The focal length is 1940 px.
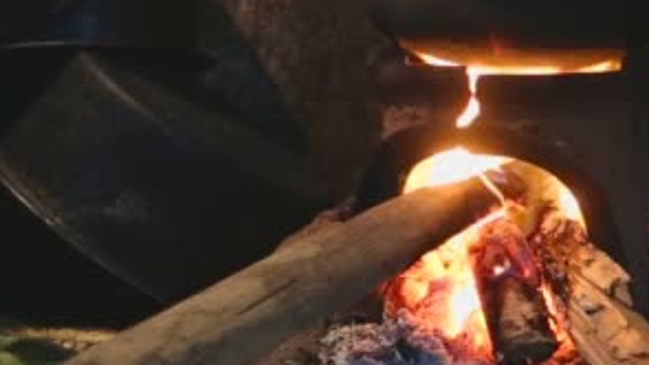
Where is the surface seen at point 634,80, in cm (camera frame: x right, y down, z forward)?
(83, -27, 519)

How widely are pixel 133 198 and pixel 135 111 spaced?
252 millimetres

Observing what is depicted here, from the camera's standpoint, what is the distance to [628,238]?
5164 mm

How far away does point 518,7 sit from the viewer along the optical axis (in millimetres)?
4970

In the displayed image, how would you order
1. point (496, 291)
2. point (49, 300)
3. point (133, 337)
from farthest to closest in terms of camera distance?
point (49, 300) → point (496, 291) → point (133, 337)

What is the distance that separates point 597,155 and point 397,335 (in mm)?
735

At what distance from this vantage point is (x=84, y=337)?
5538 mm

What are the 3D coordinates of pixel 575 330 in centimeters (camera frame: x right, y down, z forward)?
(62, 37, 478)

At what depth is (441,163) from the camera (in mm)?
5419

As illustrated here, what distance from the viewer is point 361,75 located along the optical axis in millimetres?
6518

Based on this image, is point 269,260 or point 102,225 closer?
point 269,260

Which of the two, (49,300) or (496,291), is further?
(49,300)

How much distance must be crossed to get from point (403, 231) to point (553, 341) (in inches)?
18.1

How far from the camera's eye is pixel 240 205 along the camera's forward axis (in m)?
5.63

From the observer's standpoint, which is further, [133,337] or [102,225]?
[102,225]

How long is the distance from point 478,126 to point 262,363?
843mm

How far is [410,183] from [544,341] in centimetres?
81

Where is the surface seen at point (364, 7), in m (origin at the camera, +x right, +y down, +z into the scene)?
(0.13, -0.59, 6.47)

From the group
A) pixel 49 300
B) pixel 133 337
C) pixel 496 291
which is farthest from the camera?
pixel 49 300

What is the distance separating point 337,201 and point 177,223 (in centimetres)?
78

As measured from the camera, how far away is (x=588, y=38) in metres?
5.01

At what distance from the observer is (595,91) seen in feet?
16.8

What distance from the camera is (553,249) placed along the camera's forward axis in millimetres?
5146
